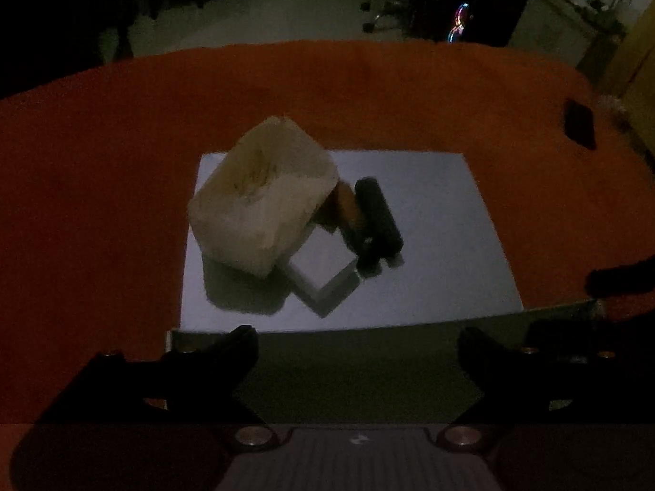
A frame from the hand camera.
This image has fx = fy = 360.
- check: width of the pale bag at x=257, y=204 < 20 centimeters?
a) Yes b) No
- a
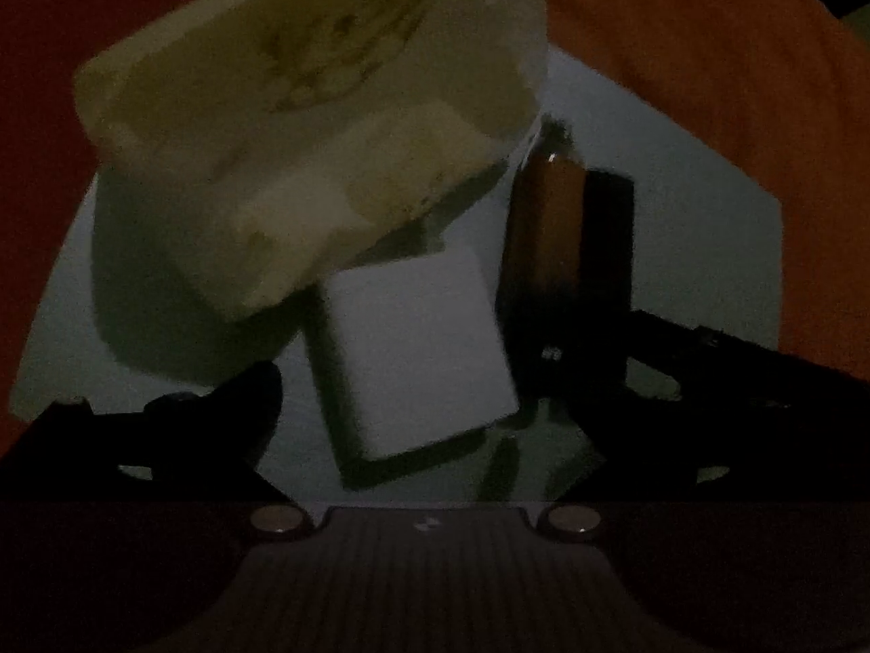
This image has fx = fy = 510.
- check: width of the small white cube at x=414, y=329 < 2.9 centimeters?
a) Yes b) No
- b
